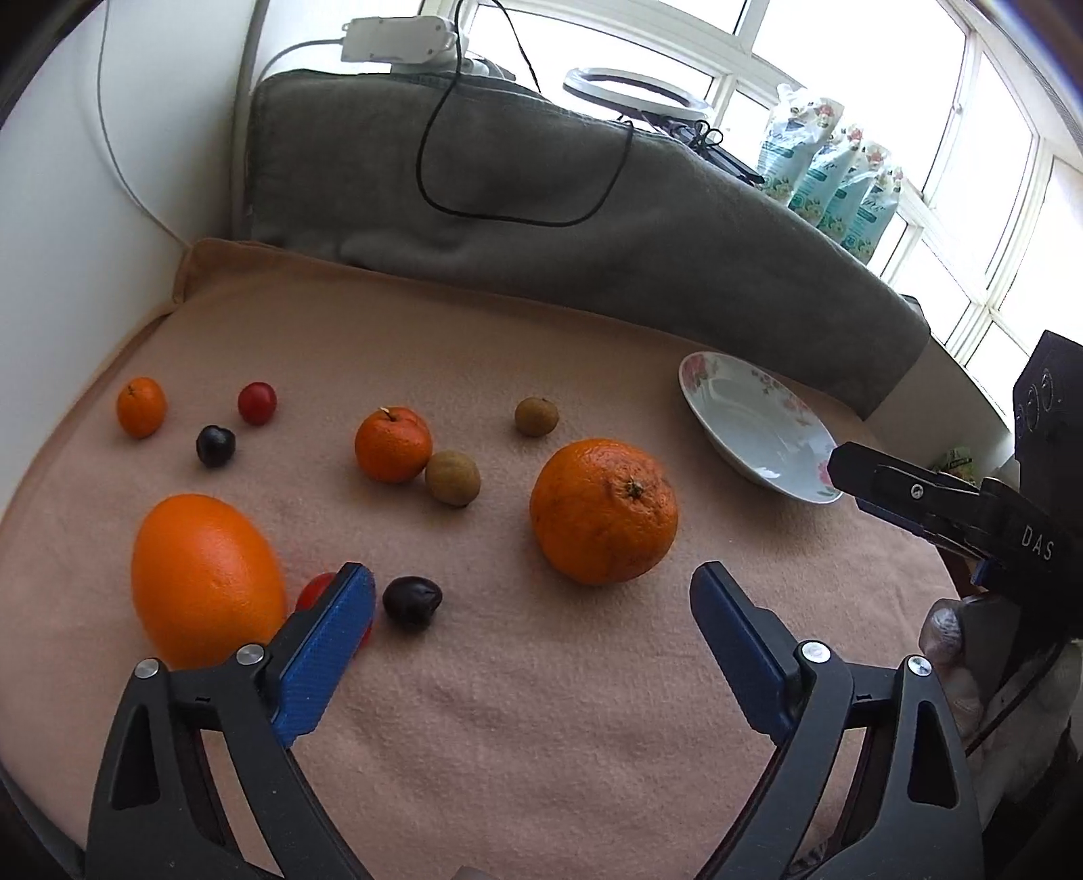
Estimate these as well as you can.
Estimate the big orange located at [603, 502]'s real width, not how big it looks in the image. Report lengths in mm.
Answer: About 67 mm.
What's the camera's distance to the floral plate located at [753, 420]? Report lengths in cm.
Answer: About 35 cm.
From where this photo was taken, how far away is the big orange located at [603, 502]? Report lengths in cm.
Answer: About 17 cm.
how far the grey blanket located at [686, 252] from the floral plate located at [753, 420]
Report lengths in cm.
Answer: About 16 cm.
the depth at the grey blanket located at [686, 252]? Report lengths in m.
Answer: About 0.32 m.
